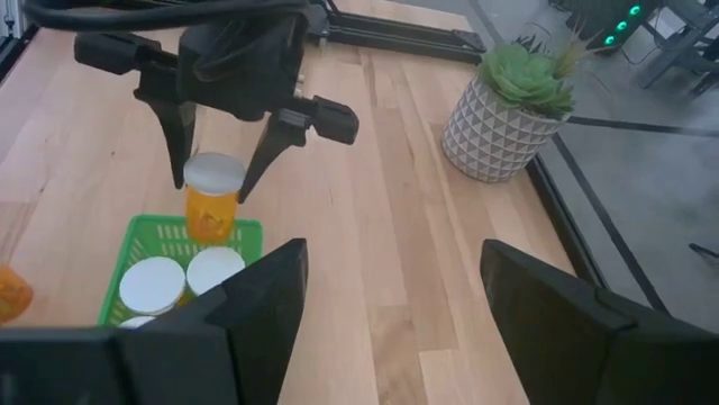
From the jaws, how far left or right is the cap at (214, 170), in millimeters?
123 mm left

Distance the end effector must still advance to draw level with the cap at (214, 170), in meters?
About 0.174 m

